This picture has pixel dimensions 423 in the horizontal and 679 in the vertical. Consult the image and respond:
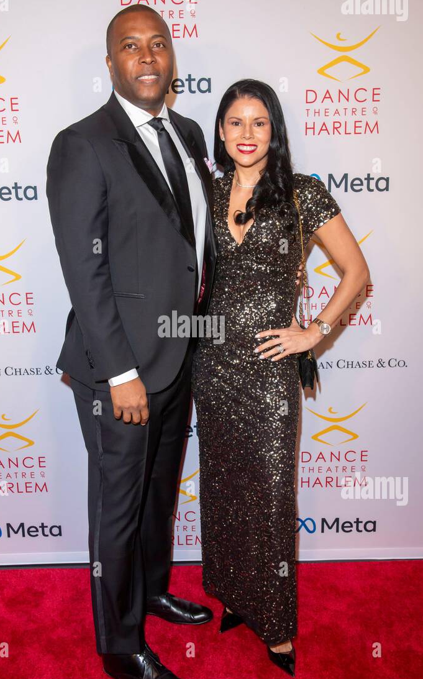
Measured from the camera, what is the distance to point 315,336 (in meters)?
2.15

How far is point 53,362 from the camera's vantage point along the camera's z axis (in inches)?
104

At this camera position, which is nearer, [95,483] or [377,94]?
[95,483]

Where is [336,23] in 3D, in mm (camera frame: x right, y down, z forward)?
(479, -1215, 2364)

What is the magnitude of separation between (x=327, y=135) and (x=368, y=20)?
1.44 ft

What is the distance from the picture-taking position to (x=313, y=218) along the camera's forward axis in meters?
2.04

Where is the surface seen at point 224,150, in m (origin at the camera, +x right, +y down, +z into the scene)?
(0.05, -0.67, 2.16)

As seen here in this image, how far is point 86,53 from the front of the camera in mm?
2346

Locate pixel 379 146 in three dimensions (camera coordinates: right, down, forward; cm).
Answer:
(67, -77, 246)

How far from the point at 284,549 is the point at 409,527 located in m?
1.03

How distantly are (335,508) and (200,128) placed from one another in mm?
1779

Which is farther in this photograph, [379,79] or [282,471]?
[379,79]

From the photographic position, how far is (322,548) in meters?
2.84

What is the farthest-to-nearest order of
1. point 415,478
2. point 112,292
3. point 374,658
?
1. point 415,478
2. point 374,658
3. point 112,292

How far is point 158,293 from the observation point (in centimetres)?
188

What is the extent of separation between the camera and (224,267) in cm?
203

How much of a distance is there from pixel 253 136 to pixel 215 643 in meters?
1.84

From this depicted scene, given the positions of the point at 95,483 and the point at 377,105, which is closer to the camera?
the point at 95,483

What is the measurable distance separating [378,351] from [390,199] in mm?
649

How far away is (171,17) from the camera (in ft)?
7.60

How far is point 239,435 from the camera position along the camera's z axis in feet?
6.84

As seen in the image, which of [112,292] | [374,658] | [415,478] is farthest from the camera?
[415,478]

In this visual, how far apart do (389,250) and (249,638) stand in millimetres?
1657
